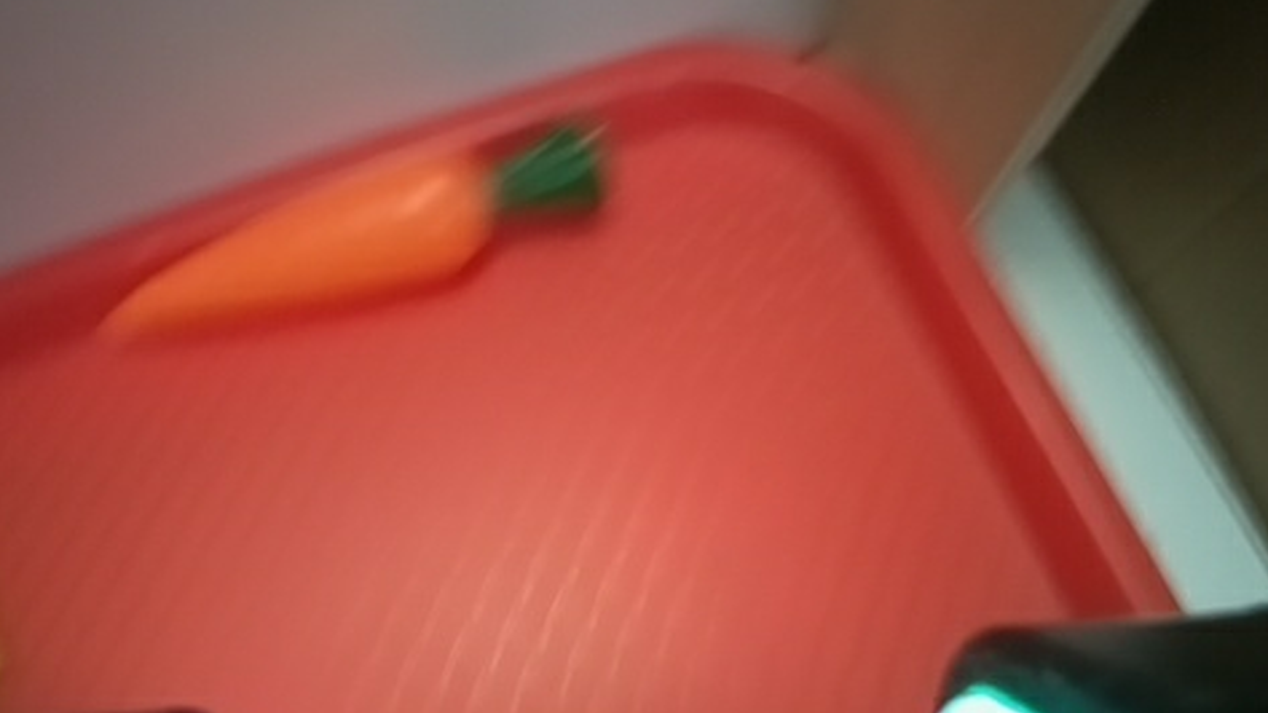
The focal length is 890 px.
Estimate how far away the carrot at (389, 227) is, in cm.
20.2
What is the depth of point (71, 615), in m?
0.18
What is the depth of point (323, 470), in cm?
19.0
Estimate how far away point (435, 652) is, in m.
0.18
